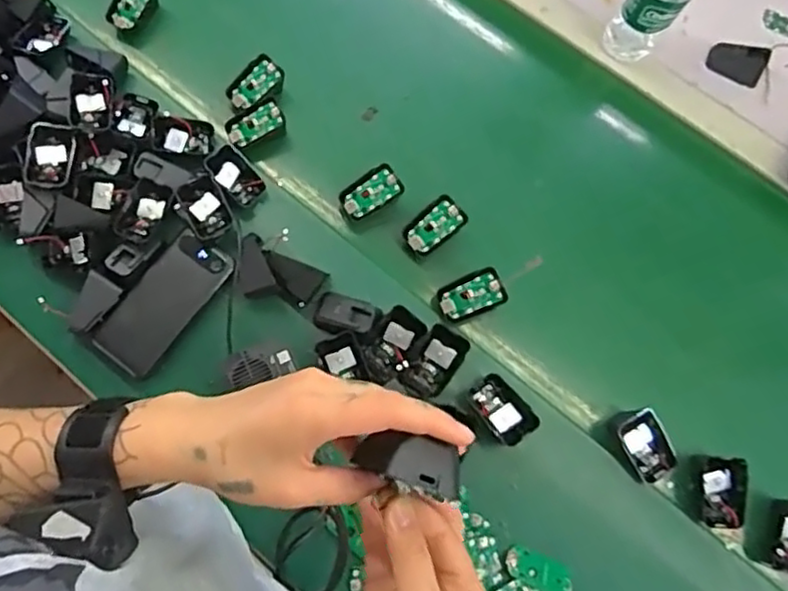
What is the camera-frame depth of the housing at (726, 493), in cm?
64.3
